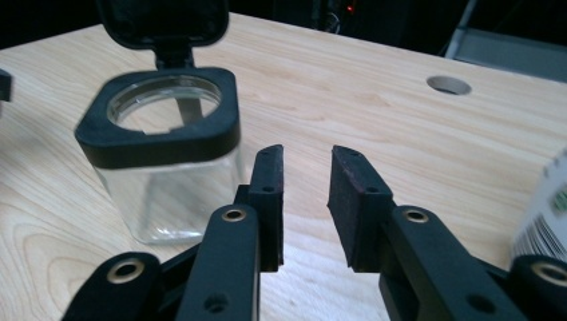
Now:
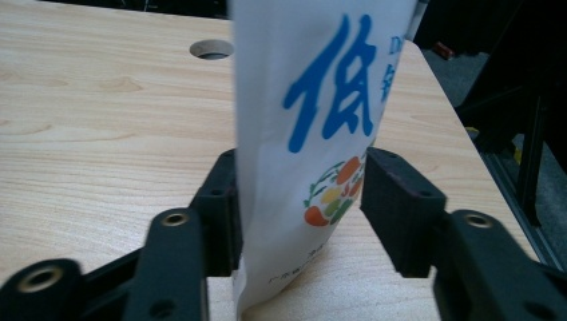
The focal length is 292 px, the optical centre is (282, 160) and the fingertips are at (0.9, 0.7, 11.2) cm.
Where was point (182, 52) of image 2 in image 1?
[420, 83]
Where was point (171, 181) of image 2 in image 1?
[428, 188]
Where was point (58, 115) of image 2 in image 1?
[327, 112]
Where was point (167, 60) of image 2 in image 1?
[408, 87]
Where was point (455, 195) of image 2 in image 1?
out of view
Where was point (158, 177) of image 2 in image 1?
[415, 181]
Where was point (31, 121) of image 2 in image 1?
[309, 111]
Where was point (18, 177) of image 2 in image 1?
[307, 149]
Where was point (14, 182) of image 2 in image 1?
[305, 152]
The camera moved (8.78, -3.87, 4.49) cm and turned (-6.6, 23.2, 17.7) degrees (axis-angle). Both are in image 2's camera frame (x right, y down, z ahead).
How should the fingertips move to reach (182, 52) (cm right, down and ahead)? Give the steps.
In image 1: (420, 83)
Lens distortion: small
Without the rotation = (420, 83) rotated by (6.6, -23.2, -17.7) degrees = (264, 34)
Disparity in x = 264 − 182 = 82 px
Pixels from centre = 264 − 282 = -18 px
Depth = (focal length × move right − pixels from centre × move ahead) / disparity = (292 × 8.78 − (-18) × 4.49) / 82 = (2563.76 − (-80.82)) / 82 = 2644.58 / 82 = 32.3 cm
Right of the camera ≈ -11.2 cm
Down from the camera ≈ -12.0 cm
From the fingertips = (right, down, depth) − fingertips = (-11.2, -12.0, 32.3) − (0.9, 0.7, 11.2) = (-12.1, -12.7, 21.1) cm
Between the fingers? no
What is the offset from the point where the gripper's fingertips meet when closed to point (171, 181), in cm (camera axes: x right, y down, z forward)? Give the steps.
In image 1: (428, 188)
Lens distortion: small
Without the rotation = (428, 188) rotated by (6.6, -23.2, -17.7) degrees = (297, 129)
Disparity in x = 297 − 171 = 126 px
Pixels from centre = 297 − 282 = 15 px
Depth = (focal length × move right − pixels from centre × move ahead) / disparity = (292 × 8.78 − 15 × 4.49) / 126 = (2563.76 − 67.35) / 126 = 2496.41 / 126 = 19.8 cm
Right of the camera = (x − centre x) × depth / focal length = (171 − 282) × 19.8 / 292 = -7.5 cm
Down from the camera = (y − centre y) × depth / focal length = (181 − 160) × 19.8 / 292 = 1.4 cm
From the fingertips = (right, down, depth) − fingertips = (-7.5, 1.4, 19.8) − (0.9, 0.7, 11.2) = (-8.4, 0.7, 8.6) cm
Between the fingers? no
